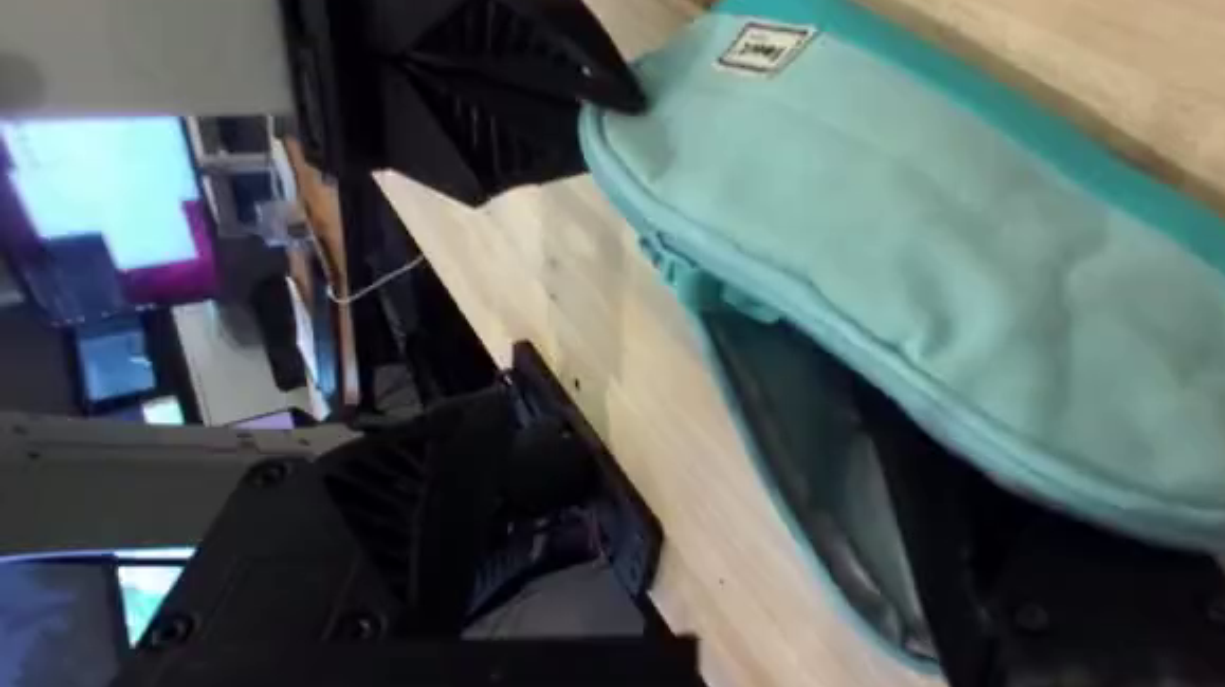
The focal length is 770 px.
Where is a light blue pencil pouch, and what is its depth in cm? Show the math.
Pixel: (900, 235)
Edge pixels: (742, 419), (1163, 184)
Size in pixels = √((1163 − 742)² + (419 − 184)²) = 482 px
Physical size ≈ 11.6 cm
Depth = focal length × physical size / size in pixels = 770 × 11.6 / 482 = 18.5 cm
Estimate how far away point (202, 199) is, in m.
1.686
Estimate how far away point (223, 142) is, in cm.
187.8
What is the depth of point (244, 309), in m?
3.133
